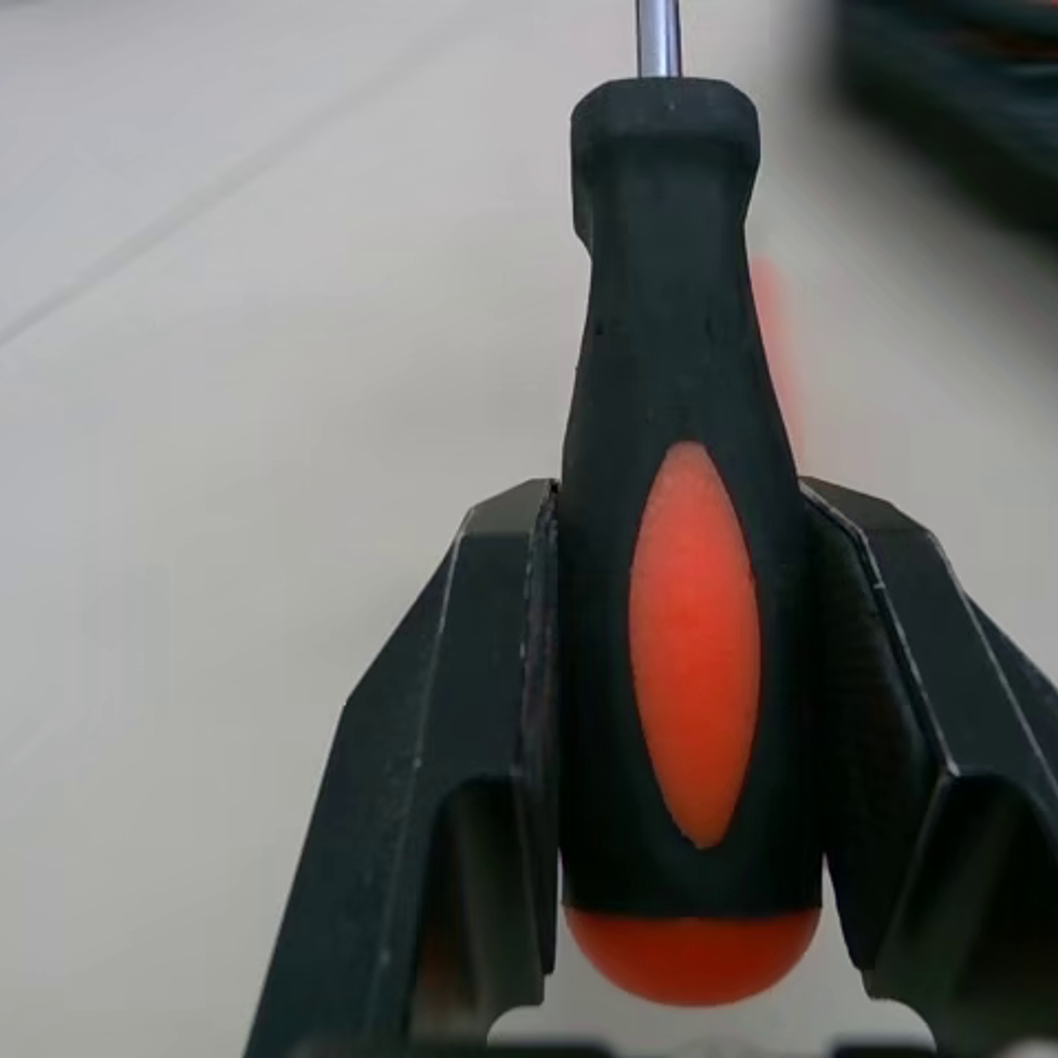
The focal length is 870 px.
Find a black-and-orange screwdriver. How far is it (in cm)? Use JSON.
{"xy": [688, 843], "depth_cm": 6.8}
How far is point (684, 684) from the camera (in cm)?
6.9
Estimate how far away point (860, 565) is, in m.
0.067
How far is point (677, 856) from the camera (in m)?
0.068
